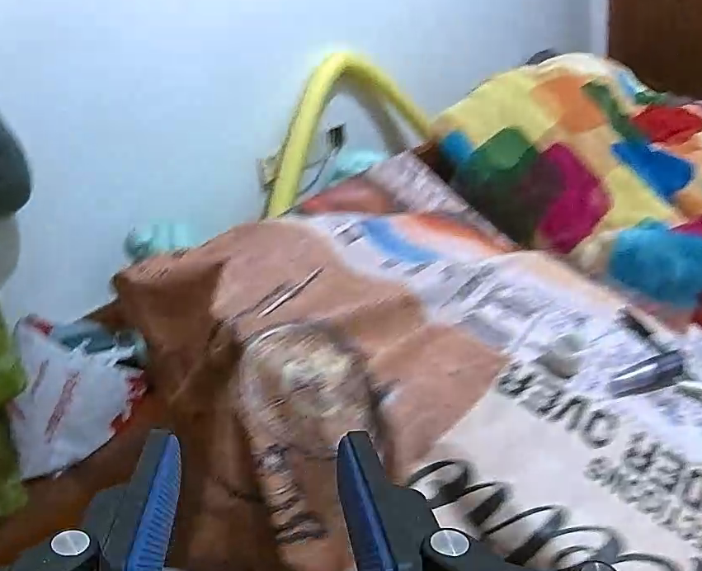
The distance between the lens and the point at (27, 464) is 82.8 cm.
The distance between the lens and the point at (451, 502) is 37.2 cm.
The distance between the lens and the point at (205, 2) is 104.0 cm.
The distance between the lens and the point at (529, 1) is 192.1 cm.
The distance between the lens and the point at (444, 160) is 88.3 cm.
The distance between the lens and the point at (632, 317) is 50.0 cm.
